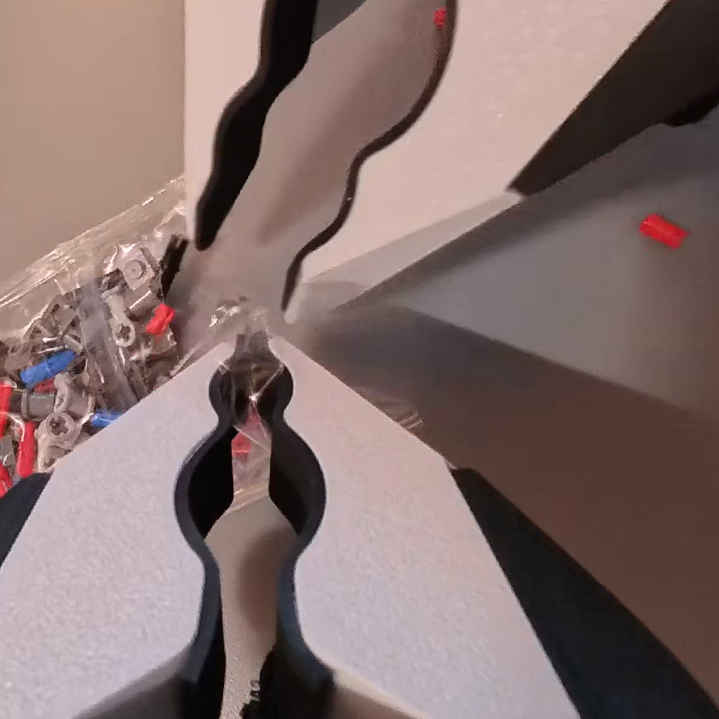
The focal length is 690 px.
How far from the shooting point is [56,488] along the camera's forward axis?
0.281 feet

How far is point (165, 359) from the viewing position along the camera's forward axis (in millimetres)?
176

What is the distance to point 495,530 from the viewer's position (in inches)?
3.45

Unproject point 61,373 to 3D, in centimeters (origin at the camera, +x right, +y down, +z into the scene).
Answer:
(-8.0, 0.5, 17.2)

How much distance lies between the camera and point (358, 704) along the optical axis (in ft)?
0.212

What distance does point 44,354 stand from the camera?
0.175 metres

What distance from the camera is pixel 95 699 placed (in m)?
0.060

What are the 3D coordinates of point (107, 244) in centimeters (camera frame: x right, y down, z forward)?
(-7.4, -3.2, 19.0)

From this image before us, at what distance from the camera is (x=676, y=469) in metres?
0.169

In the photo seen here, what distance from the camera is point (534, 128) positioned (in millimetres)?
109

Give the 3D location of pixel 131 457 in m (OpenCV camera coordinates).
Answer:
(-0.033, 0.014, 0.093)

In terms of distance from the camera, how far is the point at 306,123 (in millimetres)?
197
